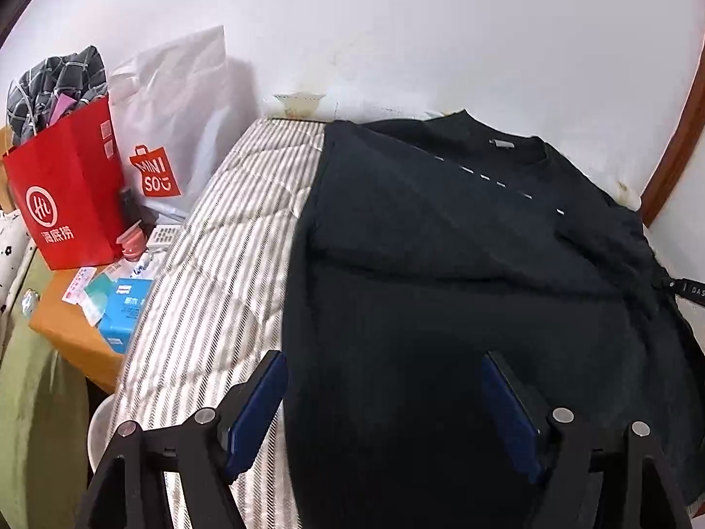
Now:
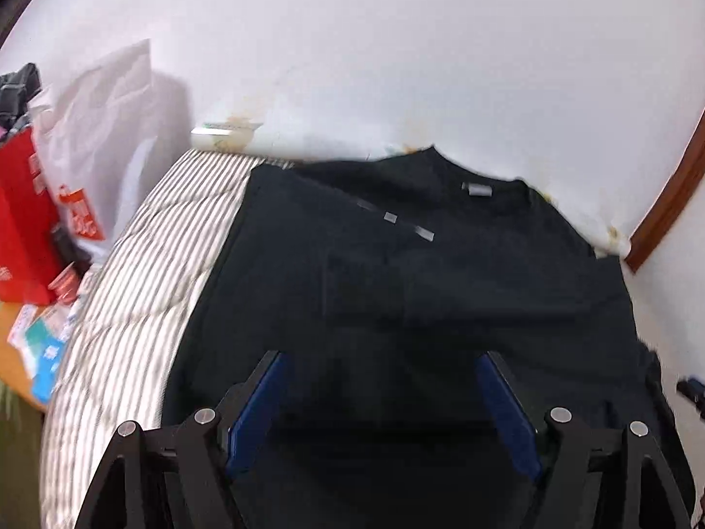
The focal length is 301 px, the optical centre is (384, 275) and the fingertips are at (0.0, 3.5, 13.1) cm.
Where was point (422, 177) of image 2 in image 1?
[459, 132]
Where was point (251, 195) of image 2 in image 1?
[328, 147]
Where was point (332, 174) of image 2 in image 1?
[390, 128]
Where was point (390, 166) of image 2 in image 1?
[433, 124]
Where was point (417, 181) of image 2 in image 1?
[455, 135]
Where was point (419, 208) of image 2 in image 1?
[458, 154]
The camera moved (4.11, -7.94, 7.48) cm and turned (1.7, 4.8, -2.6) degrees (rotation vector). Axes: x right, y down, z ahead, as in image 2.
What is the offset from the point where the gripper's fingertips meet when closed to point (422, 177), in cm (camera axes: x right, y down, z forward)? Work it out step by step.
In image 1: (459, 132)
Lens distortion: too large to triangulate
Depth by eye: about 34.4 cm
Right of the camera: about 4.6 cm
Down from the camera: about -11.7 cm
Offset = (right, down, depth) - fingertips = (4.6, -11.7, 34.4) - (0.0, 3.5, 13.1) = (4.6, -15.2, 21.3) cm
Between the fingers? no
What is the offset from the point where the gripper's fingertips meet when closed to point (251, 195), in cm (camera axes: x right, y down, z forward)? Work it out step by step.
In image 1: (328, 147)
Lens distortion: too large to triangulate
Depth by eye: about 25.7 cm
Right of the camera: about -12.5 cm
Down from the camera: about -7.5 cm
Offset = (right, down, depth) - fingertips = (-12.5, -7.5, 25.7) - (0.0, 3.5, 13.1) = (-12.5, -11.0, 12.6) cm
Between the fingers? no
